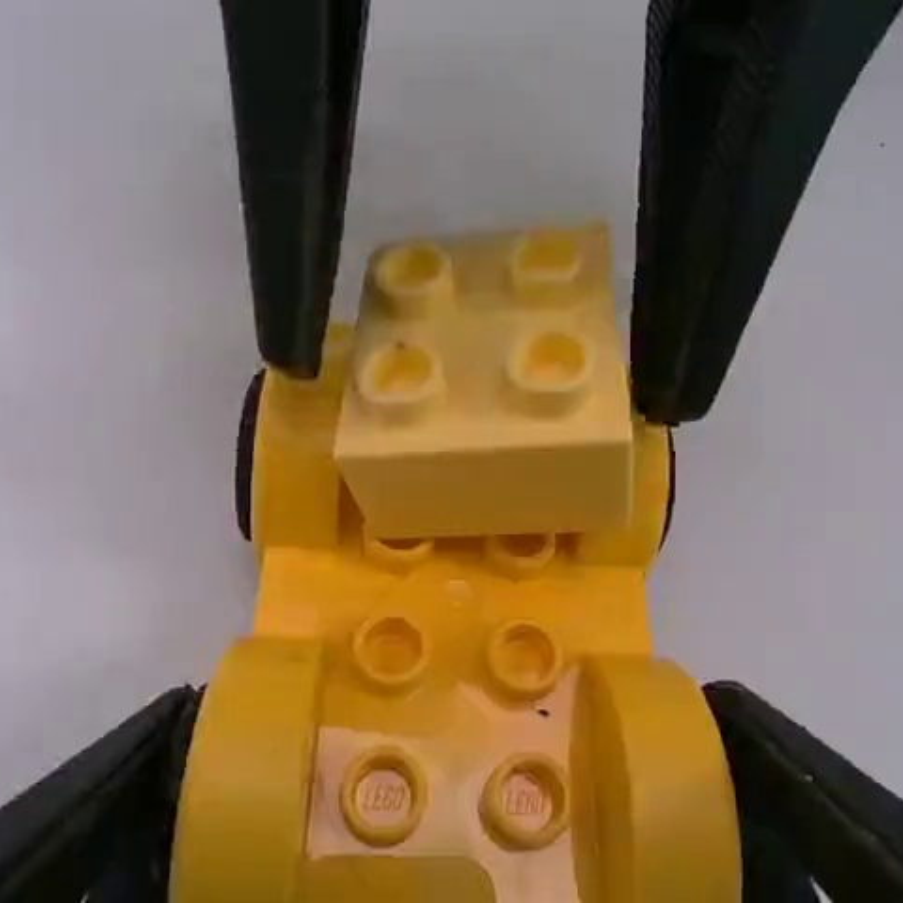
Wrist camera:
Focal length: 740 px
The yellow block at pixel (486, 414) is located 4.2 cm from the end effector's fingertips.
